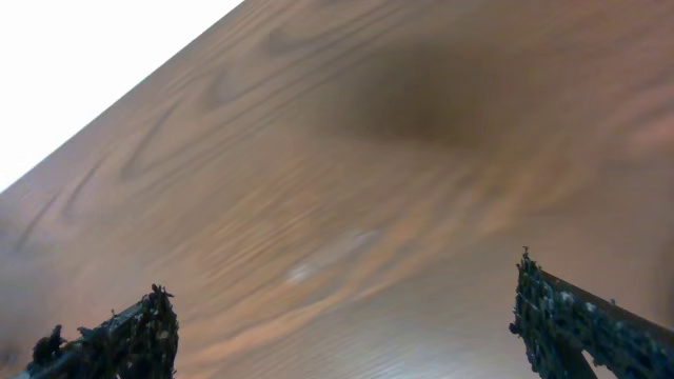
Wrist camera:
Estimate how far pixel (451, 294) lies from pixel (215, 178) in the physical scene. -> 252 millimeters
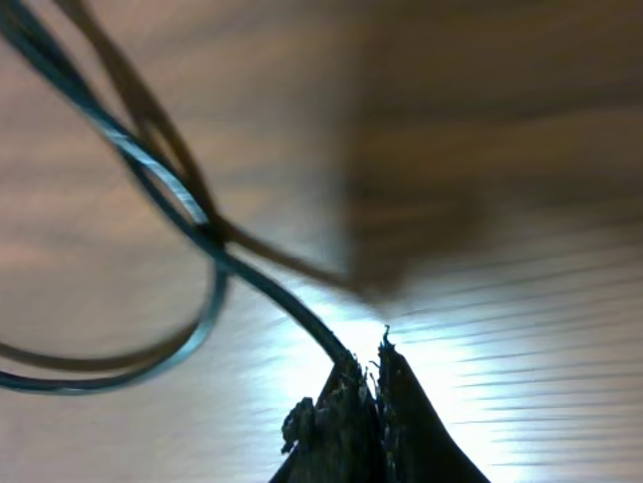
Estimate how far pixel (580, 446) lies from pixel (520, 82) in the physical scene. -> 102 millimeters
